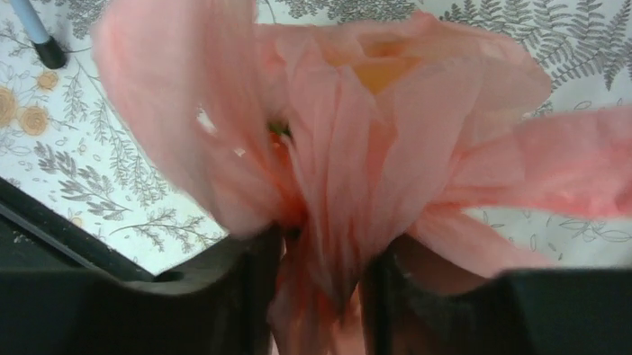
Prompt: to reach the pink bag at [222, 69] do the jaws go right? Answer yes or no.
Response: no

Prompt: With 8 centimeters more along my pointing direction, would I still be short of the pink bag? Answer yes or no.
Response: no

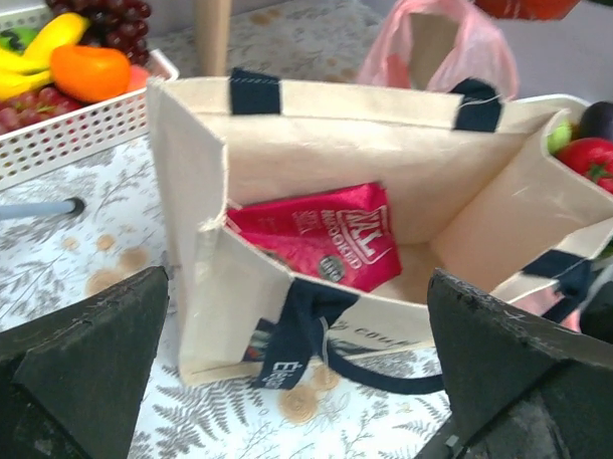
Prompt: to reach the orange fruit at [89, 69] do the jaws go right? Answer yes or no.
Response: no

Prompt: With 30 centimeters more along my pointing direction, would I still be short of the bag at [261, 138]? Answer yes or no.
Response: no

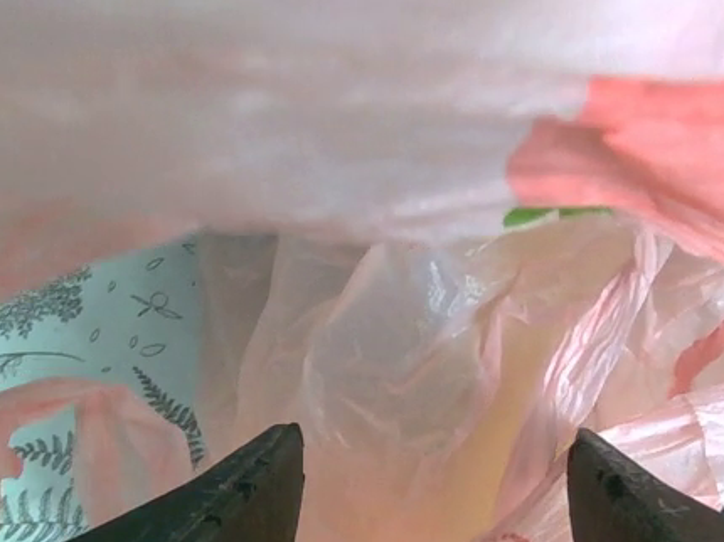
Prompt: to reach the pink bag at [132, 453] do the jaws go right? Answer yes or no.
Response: no

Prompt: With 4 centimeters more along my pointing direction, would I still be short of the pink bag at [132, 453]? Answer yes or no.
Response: yes

